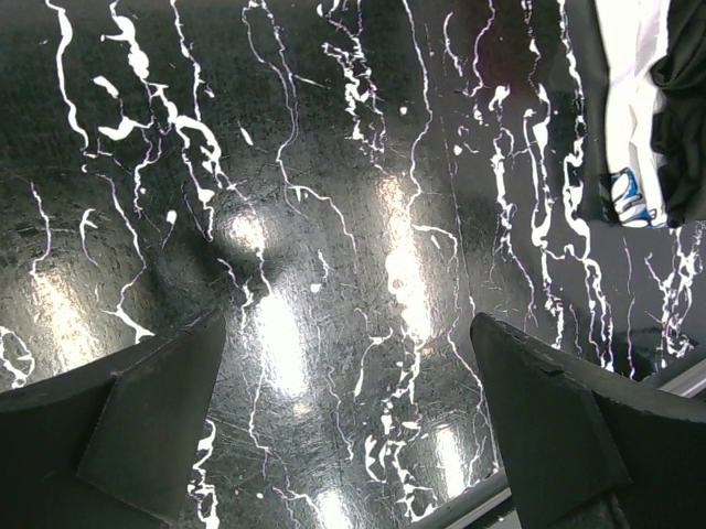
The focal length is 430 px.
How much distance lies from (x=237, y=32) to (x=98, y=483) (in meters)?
0.222

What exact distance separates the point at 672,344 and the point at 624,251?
0.432 feet

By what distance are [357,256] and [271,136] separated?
0.289ft

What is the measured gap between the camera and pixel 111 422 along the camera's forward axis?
0.084 meters

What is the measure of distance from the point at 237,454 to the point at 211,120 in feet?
0.626

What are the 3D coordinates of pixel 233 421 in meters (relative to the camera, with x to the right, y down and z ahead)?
(-0.071, 0.089, 0.250)

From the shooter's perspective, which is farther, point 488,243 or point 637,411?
point 488,243

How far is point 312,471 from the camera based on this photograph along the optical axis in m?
0.276

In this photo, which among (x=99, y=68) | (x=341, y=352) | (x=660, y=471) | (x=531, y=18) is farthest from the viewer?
(x=531, y=18)

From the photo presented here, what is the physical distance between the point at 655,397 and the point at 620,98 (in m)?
0.352

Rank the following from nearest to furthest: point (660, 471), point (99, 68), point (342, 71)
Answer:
point (660, 471) < point (99, 68) < point (342, 71)

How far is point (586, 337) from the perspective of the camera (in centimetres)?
37.4

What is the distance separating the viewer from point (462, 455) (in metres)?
0.328

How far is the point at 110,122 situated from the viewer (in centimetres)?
20.7

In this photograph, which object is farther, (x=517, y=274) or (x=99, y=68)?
(x=517, y=274)

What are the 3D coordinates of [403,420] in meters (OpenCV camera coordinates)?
(0.034, 0.107, 0.301)

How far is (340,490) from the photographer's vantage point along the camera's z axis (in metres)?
0.286

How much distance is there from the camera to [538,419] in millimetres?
98

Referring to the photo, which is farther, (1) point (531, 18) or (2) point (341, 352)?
(1) point (531, 18)

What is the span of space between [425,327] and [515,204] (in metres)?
0.117

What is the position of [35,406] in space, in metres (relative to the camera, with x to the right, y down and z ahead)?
(-0.049, 0.021, 0.065)

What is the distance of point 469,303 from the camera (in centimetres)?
31.4

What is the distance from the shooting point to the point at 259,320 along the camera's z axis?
0.819 ft
